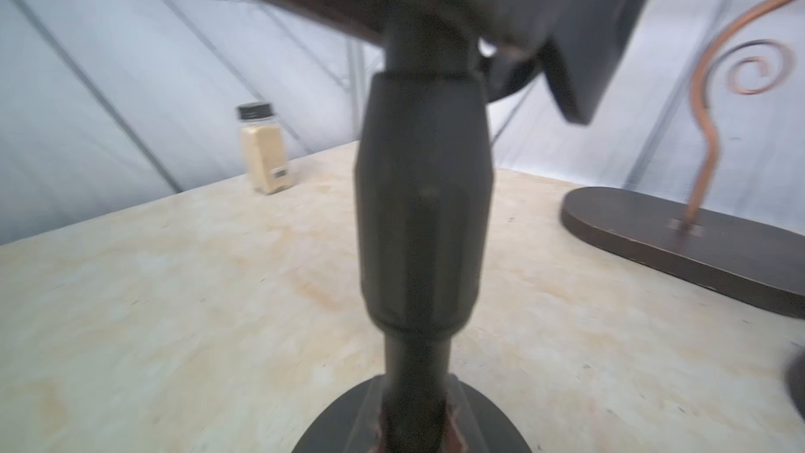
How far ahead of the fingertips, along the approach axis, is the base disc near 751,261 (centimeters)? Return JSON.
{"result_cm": 13.3}

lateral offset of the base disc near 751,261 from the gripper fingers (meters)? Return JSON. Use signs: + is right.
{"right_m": 0.262}

